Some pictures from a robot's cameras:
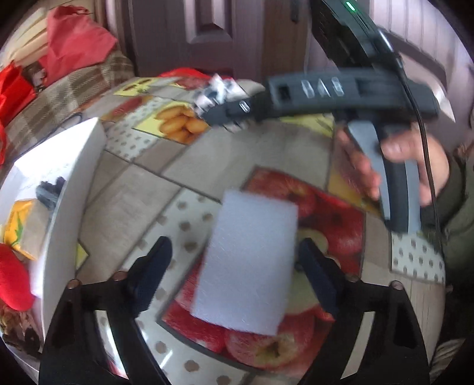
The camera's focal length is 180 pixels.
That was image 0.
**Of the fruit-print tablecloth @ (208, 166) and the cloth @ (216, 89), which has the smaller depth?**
cloth

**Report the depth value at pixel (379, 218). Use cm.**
13.4

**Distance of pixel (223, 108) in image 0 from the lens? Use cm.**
12.0

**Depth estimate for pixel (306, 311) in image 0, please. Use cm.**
9.3

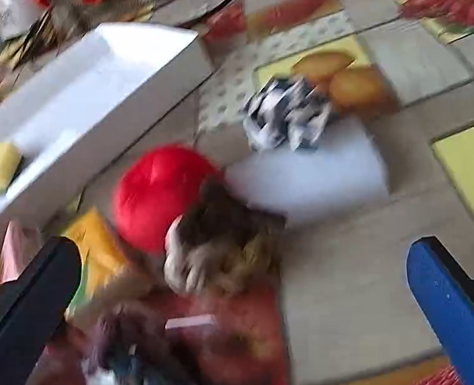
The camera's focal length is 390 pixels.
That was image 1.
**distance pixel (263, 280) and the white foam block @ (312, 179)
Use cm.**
5.9

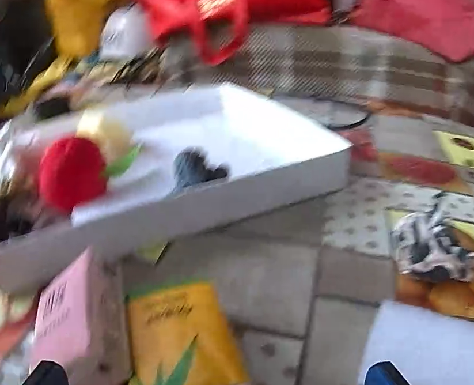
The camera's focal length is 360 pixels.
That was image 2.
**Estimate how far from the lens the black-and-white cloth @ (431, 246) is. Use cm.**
19.7

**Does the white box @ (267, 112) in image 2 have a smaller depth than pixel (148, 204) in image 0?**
no

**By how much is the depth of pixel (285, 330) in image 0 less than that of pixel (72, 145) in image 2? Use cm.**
15.6

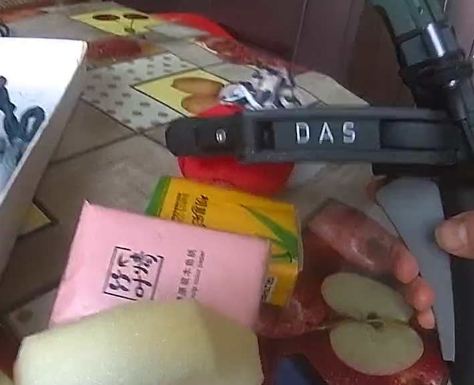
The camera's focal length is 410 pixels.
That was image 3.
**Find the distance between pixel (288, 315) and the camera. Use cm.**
18.3

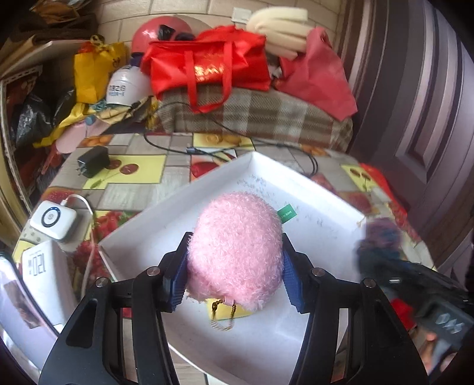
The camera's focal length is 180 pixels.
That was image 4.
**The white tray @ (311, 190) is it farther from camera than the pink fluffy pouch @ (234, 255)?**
yes

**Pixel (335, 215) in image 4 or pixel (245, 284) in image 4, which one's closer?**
pixel (245, 284) in image 4

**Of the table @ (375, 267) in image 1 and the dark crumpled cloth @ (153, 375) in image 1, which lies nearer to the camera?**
dark crumpled cloth

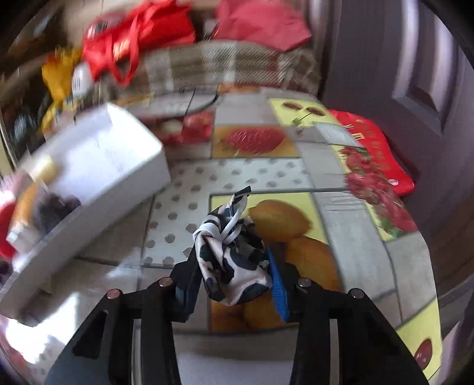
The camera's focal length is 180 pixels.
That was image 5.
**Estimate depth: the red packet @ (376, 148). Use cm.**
37.8

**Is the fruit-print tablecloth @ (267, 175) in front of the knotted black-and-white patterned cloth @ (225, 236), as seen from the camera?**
no

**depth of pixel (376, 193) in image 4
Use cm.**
39.7

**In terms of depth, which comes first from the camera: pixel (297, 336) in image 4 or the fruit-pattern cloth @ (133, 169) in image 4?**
pixel (297, 336) in image 4

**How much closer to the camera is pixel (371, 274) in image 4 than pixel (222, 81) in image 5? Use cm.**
28.3

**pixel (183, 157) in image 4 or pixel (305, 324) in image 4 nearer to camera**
pixel (305, 324) in image 4

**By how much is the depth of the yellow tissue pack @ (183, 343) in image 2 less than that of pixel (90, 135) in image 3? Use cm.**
13.1

